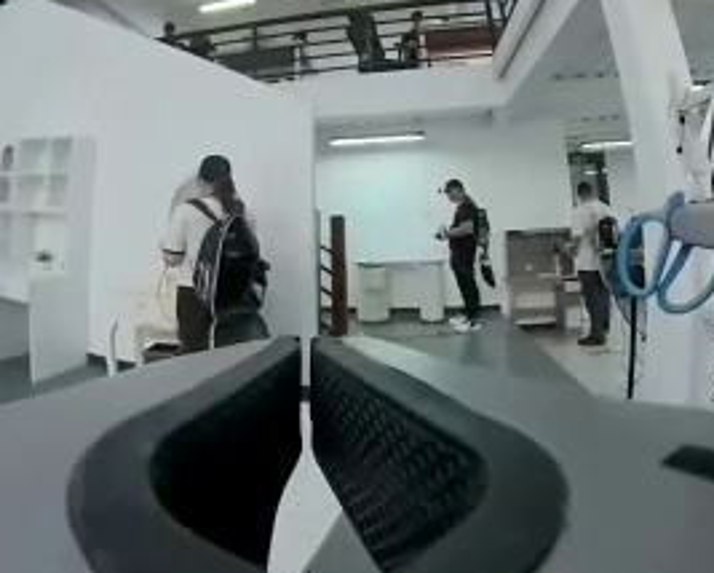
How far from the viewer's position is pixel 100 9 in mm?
4717

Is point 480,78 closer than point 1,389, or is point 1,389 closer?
point 1,389

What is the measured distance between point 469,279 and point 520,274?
3.644ft

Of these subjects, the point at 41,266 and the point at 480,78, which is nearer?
the point at 41,266

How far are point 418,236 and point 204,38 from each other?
3.924 m

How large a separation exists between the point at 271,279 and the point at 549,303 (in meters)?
3.884

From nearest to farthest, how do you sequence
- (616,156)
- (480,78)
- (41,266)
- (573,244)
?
(41,266)
(480,78)
(573,244)
(616,156)

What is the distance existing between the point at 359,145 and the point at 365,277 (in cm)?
166.7

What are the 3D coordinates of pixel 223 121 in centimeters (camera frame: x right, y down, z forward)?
(-97.1, -115.4, 263.7)

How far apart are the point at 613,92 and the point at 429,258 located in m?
2.944

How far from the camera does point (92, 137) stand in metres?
2.717

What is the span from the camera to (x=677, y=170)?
152.9cm

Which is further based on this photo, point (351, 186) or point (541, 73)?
point (351, 186)

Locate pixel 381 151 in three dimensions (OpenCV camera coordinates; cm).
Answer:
(33.5, -168.9, 496.4)

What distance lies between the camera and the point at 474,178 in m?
4.974

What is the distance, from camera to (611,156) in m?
5.925

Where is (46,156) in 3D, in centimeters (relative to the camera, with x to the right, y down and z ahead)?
(-254.4, -88.9, 262.3)

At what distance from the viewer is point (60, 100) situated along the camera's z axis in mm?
2732

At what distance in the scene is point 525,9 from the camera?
2357 mm

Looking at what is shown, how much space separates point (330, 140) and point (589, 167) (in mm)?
4265

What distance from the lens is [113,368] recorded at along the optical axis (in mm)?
2485

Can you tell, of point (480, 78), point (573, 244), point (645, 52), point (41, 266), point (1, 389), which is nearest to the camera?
point (645, 52)

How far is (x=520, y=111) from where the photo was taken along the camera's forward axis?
4308mm
